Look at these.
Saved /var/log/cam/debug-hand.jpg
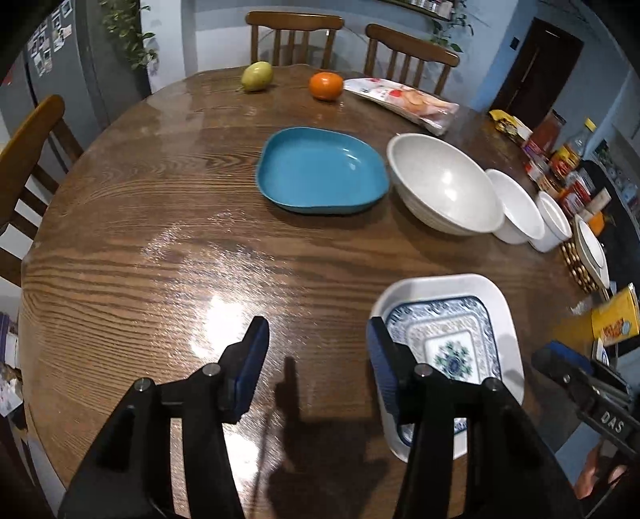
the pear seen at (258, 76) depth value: 13.1 inches
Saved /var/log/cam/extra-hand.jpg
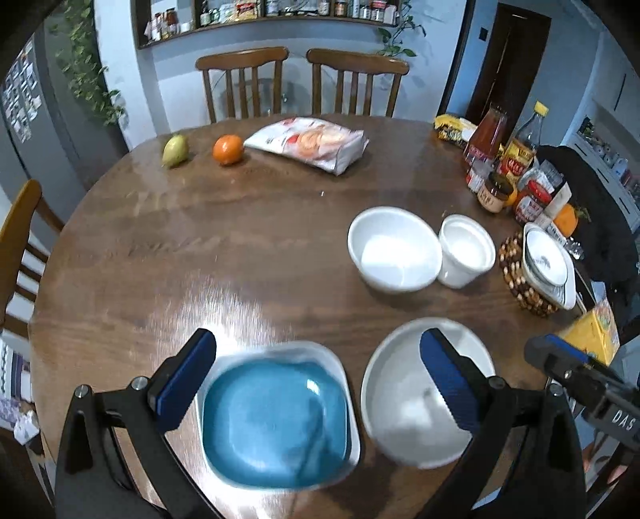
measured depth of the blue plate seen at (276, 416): 7.9 inches
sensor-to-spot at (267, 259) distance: 12.4 inches
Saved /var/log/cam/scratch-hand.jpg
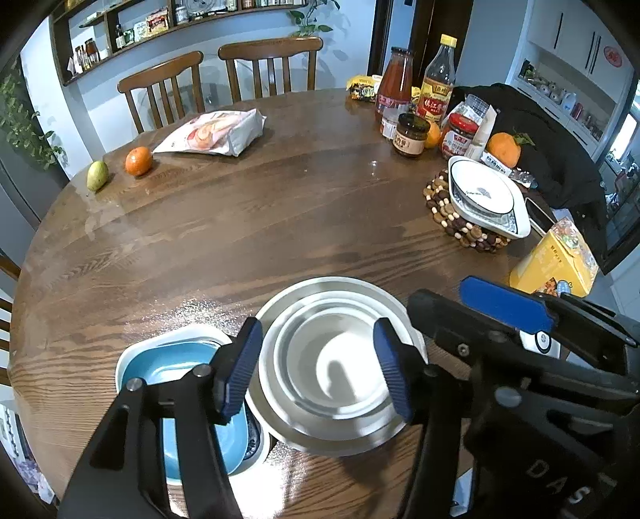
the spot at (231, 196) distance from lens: 13.3 inches
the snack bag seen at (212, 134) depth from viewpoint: 13.6 inches
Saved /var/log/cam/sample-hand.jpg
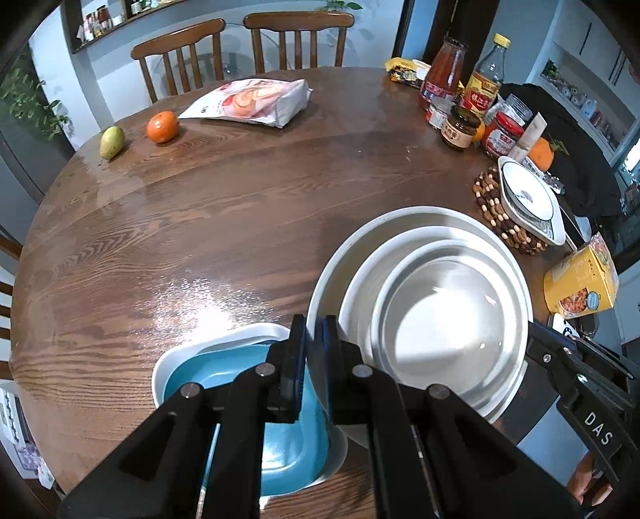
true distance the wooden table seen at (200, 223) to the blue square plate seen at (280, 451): 10.0 inches
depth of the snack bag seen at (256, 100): 11.9 inches
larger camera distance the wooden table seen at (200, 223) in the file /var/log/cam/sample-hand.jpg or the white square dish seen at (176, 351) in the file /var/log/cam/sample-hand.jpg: the wooden table
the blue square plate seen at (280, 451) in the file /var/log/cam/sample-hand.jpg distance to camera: 6.1 inches
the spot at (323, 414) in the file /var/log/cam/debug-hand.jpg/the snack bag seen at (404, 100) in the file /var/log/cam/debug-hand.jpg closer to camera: the spot at (323, 414) in the file /var/log/cam/debug-hand.jpg
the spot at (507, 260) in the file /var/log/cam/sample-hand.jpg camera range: 4.8 inches
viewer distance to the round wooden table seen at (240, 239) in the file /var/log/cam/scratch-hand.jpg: 11.6 inches
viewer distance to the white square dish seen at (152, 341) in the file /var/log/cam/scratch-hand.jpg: 7.5 inches
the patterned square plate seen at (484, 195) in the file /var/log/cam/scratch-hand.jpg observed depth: 12.3 inches
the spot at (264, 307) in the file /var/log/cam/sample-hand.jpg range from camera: 8.9 inches
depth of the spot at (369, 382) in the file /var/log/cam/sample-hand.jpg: 2.9 inches
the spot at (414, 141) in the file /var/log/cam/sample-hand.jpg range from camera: 14.4 inches
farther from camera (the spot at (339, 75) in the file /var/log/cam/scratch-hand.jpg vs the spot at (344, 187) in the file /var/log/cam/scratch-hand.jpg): the spot at (339, 75) in the file /var/log/cam/scratch-hand.jpg
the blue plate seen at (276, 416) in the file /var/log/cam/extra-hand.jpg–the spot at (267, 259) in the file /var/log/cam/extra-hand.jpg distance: 7.6 inches
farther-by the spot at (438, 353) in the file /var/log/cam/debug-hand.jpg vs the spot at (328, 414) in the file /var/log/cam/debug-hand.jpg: 1.0 inches
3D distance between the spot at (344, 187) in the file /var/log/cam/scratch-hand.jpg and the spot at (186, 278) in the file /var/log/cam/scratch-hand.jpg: 10.0 inches
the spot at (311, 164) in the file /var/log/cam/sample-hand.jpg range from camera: 12.4 inches
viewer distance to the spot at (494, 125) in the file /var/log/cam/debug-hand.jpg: 21.2 inches
